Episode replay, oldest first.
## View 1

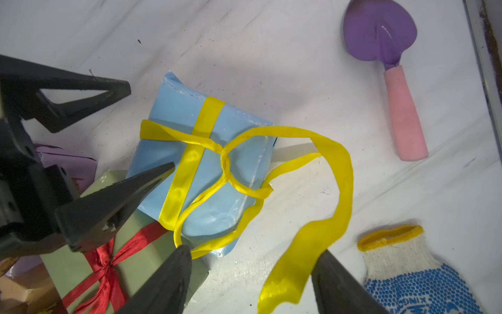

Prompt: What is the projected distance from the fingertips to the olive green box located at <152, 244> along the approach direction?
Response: 7cm

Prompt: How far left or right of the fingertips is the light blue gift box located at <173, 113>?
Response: left 8cm

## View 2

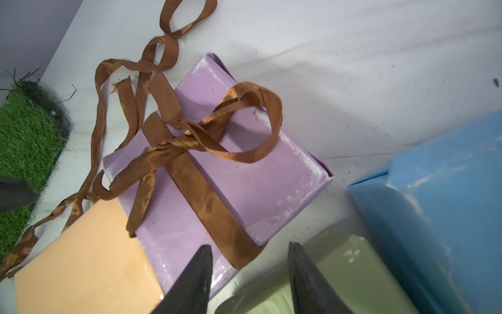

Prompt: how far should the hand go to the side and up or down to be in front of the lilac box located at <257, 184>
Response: right 1cm, up 2cm

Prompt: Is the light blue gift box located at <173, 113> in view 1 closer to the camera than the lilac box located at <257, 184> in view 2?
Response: nope

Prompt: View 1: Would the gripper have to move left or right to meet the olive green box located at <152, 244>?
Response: left

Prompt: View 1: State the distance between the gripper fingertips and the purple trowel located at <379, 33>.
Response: 26cm

